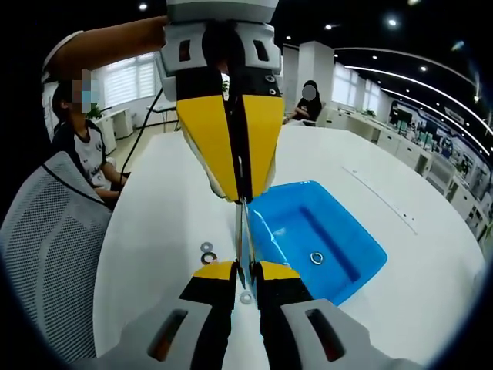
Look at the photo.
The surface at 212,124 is 16.4cm above the table.
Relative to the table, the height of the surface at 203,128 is 16.3cm.
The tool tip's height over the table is 5.6cm.
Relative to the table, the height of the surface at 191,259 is 0.0cm.
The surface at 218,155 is 15.3cm above the table.
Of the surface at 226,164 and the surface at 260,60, the surface at 260,60 is higher.
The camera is 17.9cm above the table.
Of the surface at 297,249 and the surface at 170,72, the surface at 170,72 is higher.
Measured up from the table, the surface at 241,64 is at 19.2cm.
